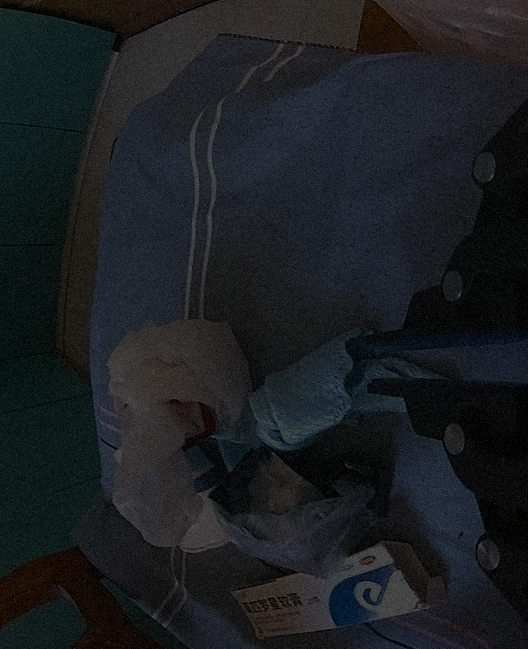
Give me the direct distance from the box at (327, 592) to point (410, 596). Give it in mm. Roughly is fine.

46 millimetres

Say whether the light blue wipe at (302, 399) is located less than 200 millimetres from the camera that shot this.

yes

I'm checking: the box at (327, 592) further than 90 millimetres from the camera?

yes

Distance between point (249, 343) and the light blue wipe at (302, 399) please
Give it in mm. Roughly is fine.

58 millimetres

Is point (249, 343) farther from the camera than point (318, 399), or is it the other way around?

point (249, 343)

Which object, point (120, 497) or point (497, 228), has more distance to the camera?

point (120, 497)

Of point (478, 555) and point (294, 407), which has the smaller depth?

point (478, 555)

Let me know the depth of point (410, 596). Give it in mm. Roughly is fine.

130 millimetres

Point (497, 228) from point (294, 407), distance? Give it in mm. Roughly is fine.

108 millimetres

